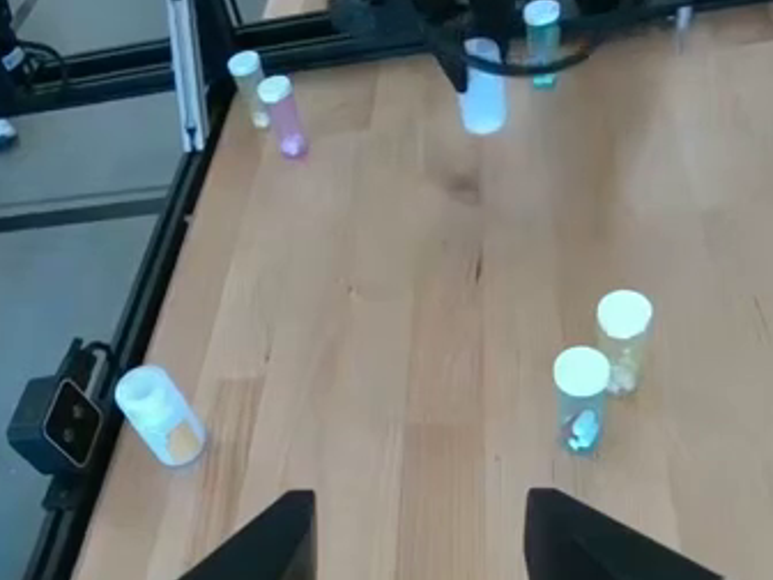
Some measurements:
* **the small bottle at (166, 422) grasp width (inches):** 1.2
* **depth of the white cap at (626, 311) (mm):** 378
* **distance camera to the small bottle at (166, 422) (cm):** 43.2
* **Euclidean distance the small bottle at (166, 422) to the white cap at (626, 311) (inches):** 10.3
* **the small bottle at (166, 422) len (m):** 0.067
